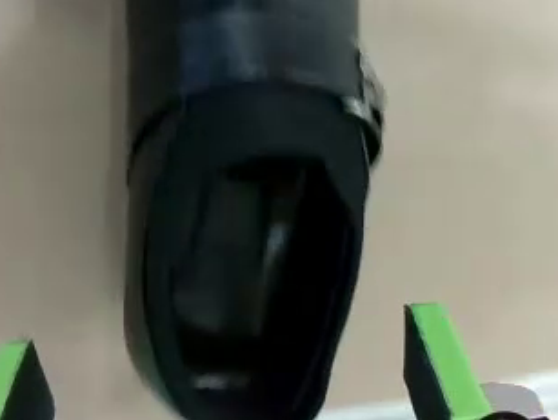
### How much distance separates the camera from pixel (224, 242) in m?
0.197 m

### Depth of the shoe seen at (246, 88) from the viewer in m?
0.163 m

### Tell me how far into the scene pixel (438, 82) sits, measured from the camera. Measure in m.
0.289 m

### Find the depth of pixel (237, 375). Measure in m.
0.213 m

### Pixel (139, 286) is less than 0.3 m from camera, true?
Yes

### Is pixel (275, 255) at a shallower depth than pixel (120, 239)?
Yes

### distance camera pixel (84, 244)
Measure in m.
0.257 m

